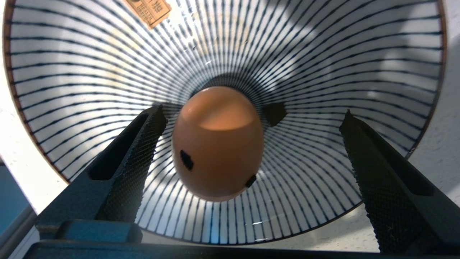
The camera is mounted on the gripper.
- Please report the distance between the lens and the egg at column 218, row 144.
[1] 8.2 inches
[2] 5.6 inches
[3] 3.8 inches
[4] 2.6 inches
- [3] 3.8 inches
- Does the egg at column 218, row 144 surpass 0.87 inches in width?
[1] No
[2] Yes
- [2] Yes
